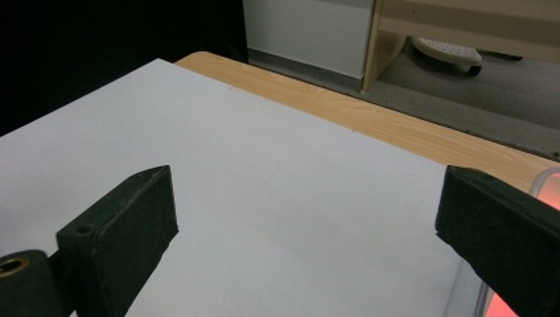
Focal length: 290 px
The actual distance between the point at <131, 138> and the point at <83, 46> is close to 91 centimeters.
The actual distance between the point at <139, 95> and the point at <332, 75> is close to 125 centimeters.
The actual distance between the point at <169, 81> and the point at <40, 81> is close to 80 centimeters.
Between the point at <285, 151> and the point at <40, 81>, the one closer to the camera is the point at <285, 151>.
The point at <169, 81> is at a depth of 48 centimeters.
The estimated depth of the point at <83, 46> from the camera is 104 centimeters.
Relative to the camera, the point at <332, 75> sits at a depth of 154 centimeters.
